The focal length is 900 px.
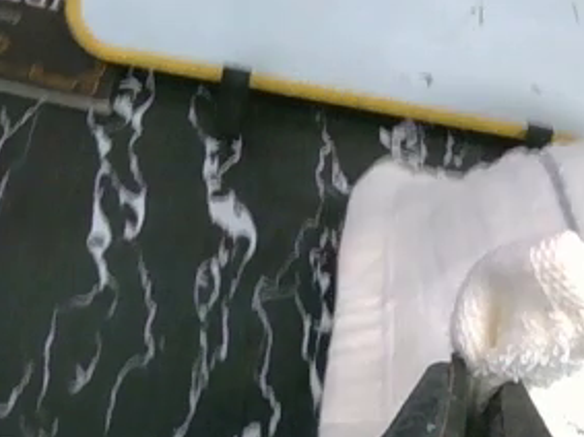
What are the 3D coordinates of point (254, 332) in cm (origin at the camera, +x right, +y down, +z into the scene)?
(-1.6, 5.6, 44.5)

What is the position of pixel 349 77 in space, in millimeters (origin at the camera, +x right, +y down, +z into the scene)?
(29, -67, 432)

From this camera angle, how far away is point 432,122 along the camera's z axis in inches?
18.16

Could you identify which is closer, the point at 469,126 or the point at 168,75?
the point at 469,126

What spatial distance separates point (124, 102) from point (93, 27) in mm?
42

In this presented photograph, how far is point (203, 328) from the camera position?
44.7cm

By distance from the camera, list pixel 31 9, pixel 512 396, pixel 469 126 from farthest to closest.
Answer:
pixel 31 9 > pixel 469 126 > pixel 512 396

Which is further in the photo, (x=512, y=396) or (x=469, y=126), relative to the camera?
(x=469, y=126)

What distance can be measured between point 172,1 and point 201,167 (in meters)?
0.080

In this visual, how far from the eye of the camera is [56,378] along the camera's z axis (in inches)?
17.55

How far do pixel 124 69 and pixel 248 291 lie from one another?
0.126m

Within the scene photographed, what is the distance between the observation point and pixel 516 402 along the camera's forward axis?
0.118 m

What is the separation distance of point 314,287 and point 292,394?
0.053 meters

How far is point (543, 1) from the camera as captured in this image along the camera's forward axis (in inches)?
16.03

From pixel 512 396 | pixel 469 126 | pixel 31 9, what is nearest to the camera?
pixel 512 396

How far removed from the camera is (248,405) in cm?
43.8

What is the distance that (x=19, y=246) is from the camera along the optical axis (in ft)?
1.508

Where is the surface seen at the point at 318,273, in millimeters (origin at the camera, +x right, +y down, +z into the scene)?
(15, 27, 449)

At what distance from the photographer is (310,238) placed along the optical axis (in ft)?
1.486

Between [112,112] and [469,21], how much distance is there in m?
0.181

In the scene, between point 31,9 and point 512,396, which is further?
point 31,9

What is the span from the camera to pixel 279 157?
46.2 cm

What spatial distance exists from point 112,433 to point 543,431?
1.180ft
